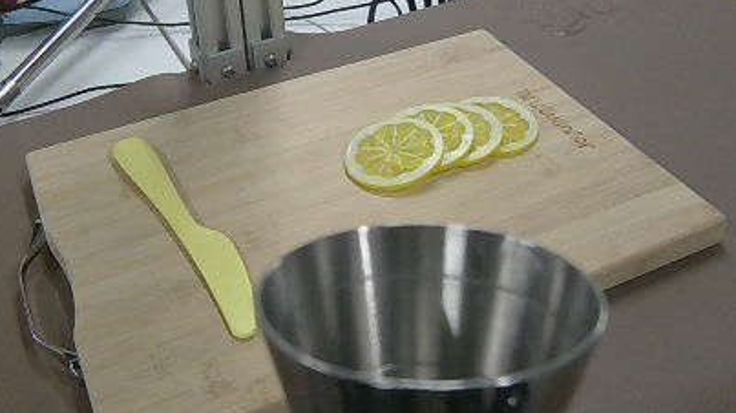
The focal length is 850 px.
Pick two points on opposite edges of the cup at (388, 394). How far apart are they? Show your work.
Physical size ≈ 3.8 cm
Edges: (285, 394), (570, 394)
Size in the image = 570 − 285 = 285 px
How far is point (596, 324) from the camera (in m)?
0.119
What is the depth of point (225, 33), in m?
0.580
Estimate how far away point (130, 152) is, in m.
0.500
